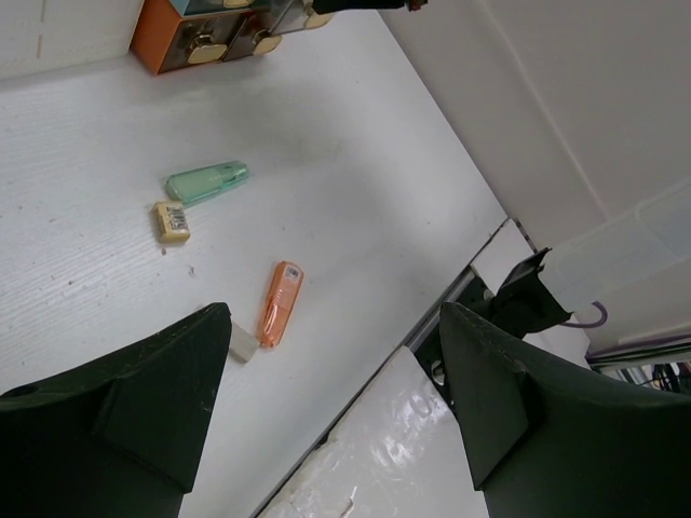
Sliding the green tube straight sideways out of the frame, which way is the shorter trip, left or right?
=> Left.
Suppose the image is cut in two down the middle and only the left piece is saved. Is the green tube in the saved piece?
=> Yes.
